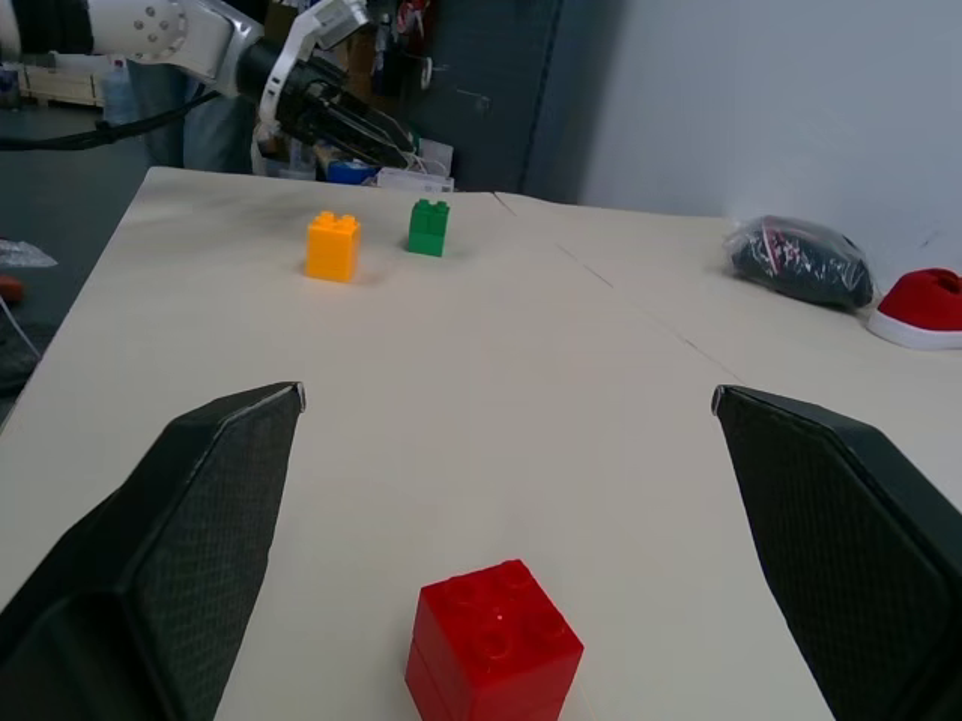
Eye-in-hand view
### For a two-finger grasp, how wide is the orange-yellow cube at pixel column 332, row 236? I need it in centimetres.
I'd estimate 3.3 centimetres.

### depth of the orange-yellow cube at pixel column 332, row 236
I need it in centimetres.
It's 39.8 centimetres away.

